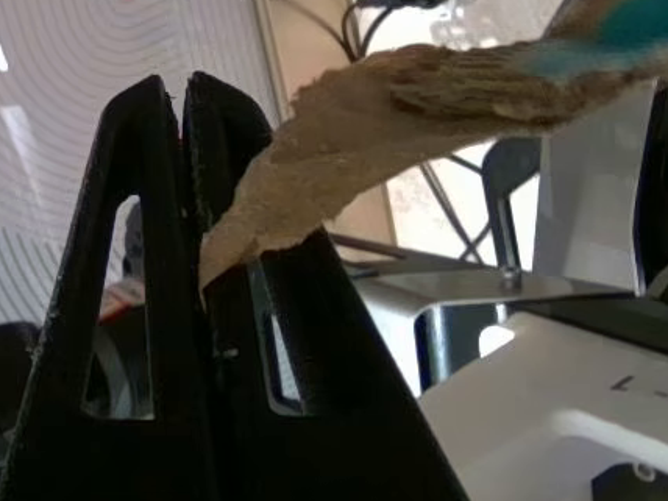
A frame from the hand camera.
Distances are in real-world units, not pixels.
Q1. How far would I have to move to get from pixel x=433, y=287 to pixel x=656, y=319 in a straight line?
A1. 96 millimetres.

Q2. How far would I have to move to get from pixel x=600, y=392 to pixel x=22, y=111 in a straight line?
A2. 644 millimetres.

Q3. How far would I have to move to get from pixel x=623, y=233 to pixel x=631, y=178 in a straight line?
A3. 41 millimetres.

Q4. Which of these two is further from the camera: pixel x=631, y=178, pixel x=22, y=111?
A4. Pixel x=22, y=111.

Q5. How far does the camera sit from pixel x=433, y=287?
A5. 510 millimetres.

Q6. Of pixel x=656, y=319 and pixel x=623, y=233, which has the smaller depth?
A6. Pixel x=656, y=319.

